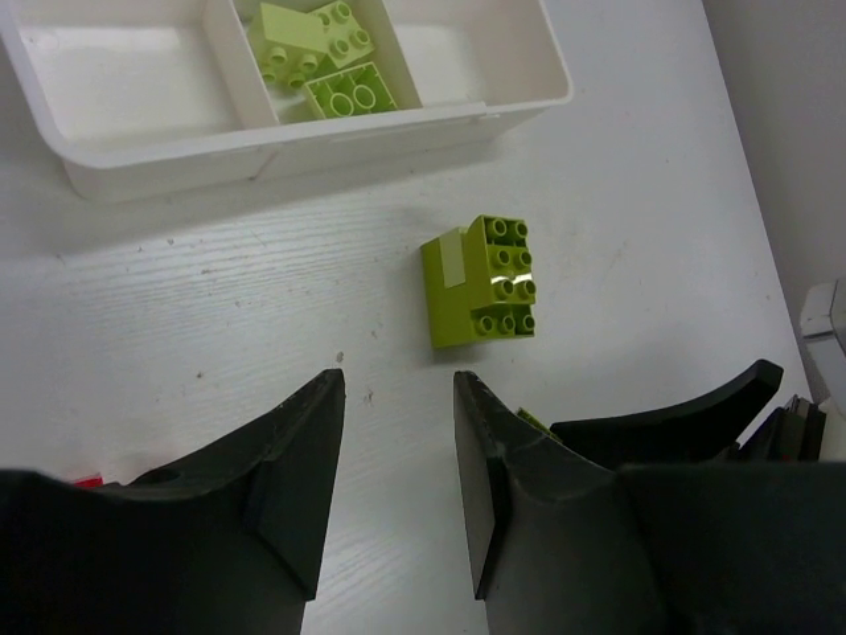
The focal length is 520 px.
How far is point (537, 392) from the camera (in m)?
0.35
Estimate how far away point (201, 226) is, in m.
0.24
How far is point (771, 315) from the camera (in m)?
0.57
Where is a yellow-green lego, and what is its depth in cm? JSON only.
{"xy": [477, 267], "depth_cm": 27.1}
